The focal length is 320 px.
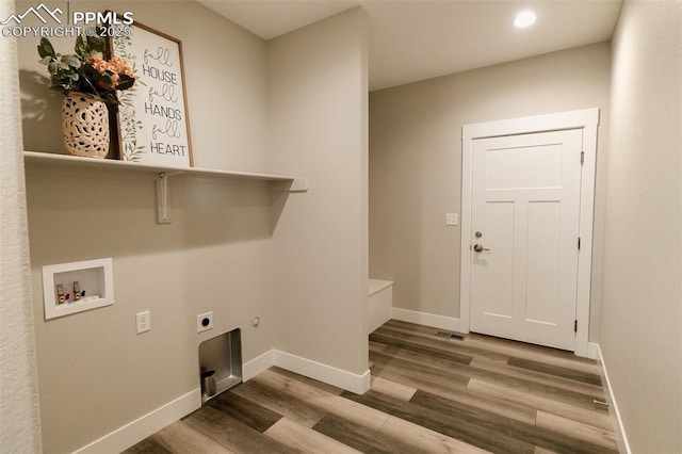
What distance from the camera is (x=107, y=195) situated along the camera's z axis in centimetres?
167

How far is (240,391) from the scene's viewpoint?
229 cm

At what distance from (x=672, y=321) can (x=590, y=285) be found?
204 centimetres

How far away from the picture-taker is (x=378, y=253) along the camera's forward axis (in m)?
3.79

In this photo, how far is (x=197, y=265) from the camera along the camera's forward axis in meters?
2.10

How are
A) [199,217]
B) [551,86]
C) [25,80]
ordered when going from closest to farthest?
[25,80]
[199,217]
[551,86]

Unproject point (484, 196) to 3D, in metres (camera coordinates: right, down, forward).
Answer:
(1.39, -0.30, 3.13)

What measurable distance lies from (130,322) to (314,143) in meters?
1.61

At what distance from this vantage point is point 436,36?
251 centimetres

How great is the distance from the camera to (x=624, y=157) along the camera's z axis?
1.91 m

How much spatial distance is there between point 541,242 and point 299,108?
7.89 ft

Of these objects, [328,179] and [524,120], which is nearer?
[328,179]

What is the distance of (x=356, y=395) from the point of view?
2248 mm

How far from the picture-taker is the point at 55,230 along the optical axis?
4.87ft

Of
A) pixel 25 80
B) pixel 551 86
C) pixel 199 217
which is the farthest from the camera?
pixel 551 86

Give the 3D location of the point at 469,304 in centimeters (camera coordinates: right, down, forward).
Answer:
(129, 78, 325)

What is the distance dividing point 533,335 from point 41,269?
11.8 feet

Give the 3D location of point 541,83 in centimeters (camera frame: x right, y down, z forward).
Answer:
(176, -125, 282)

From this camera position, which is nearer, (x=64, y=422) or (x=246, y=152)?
(x=64, y=422)

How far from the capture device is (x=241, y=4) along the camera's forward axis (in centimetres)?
210

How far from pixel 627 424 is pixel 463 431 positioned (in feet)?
2.60

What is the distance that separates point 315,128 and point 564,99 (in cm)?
215
